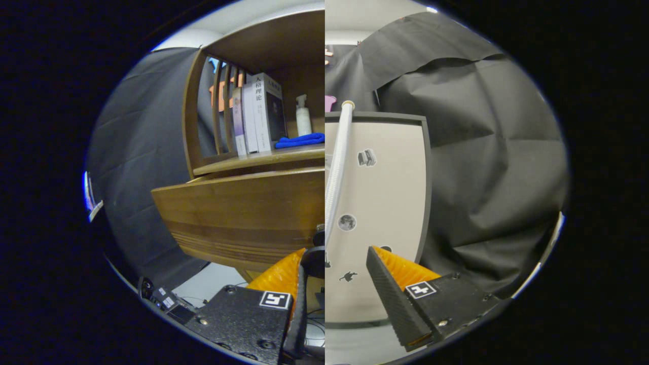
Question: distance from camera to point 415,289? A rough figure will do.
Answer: around 60 mm

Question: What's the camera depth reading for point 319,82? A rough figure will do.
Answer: around 462 mm

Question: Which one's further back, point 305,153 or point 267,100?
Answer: point 267,100

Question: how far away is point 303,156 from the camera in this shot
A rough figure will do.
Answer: around 214 mm

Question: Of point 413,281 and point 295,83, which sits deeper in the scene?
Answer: point 295,83

